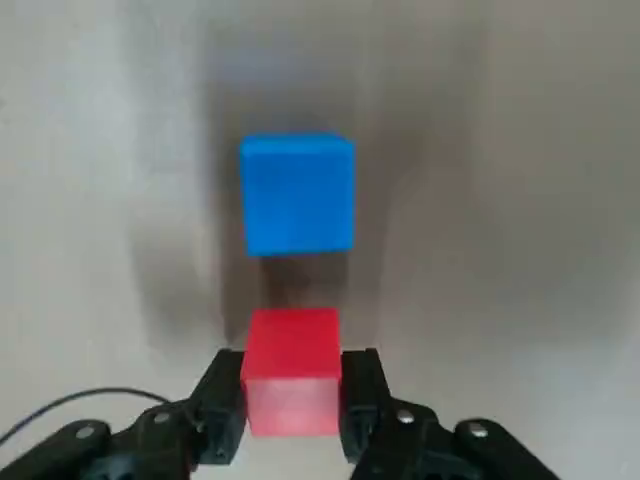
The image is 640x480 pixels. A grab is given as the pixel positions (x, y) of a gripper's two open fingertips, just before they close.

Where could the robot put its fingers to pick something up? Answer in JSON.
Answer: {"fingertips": [[216, 190], [366, 182]]}

